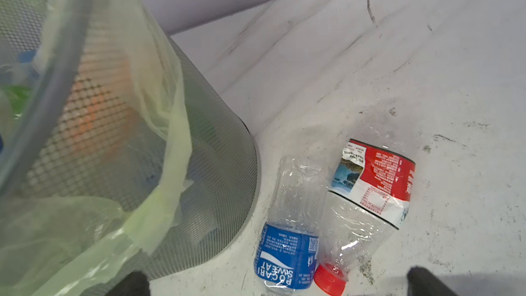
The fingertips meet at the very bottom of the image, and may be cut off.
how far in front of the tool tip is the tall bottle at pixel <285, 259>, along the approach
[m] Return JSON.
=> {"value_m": 0.12}
